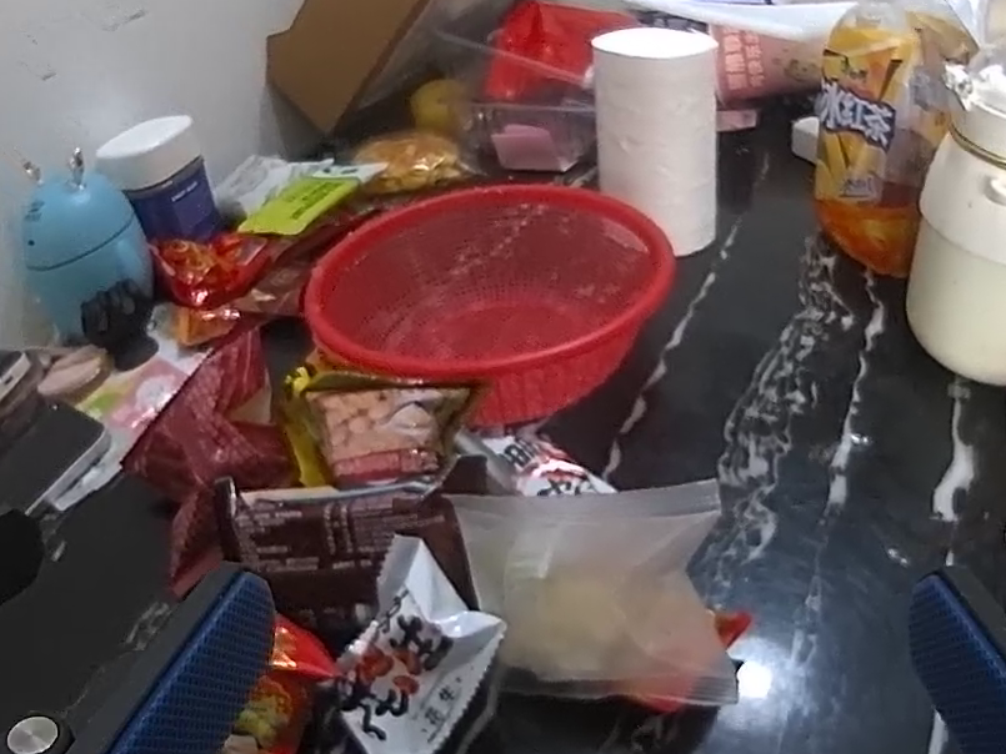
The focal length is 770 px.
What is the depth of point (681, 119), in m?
0.427
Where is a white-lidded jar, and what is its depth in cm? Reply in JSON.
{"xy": [153, 159], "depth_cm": 45.3}
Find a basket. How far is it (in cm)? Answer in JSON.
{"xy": [520, 288], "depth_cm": 44.8}
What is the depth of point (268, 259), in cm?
47.6
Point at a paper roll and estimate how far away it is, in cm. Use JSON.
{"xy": [652, 75], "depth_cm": 41.1}
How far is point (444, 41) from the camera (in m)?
0.580
